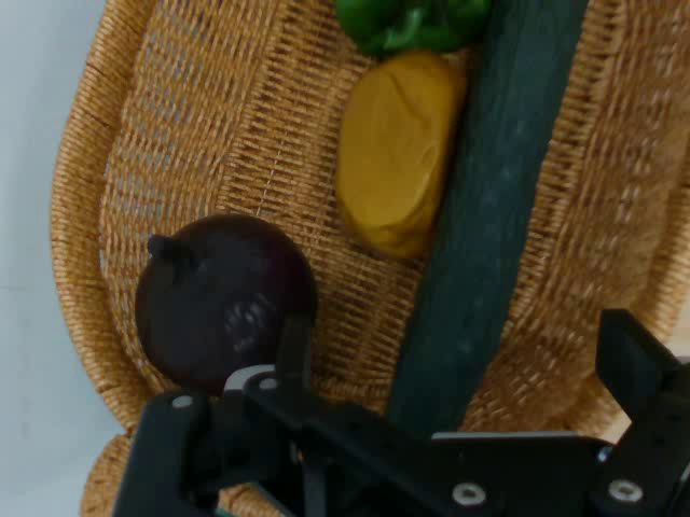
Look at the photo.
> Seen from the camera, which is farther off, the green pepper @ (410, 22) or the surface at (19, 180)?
The surface at (19, 180).
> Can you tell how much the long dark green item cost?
No, I can't tell its price from what I see.
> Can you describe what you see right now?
I see a woven basket holding a round dark purple item with a stubby stem, a lumpy yellow item, a long dark green cucumber and part of a green pepper, with my black gripper at the bottom of the view.
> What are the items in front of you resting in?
A woven wicker basket
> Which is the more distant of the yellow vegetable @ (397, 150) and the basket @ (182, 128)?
The basket.
